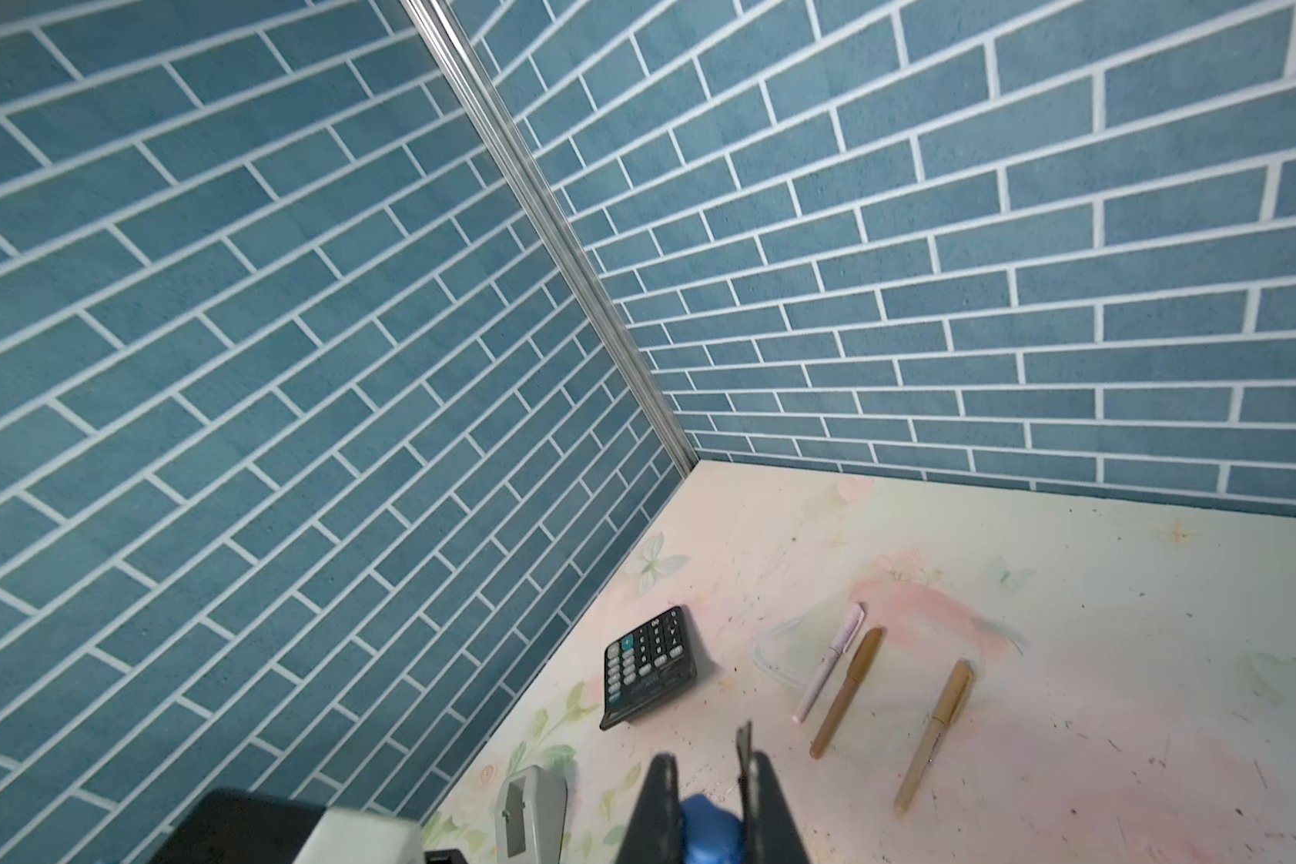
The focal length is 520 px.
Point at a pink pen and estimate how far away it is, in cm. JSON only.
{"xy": [858, 611], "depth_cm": 57.9}
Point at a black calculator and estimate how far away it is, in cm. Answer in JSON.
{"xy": [648, 659], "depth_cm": 64.4}
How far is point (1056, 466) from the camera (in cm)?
56.6
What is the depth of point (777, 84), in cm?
46.8
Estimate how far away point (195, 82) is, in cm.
49.1
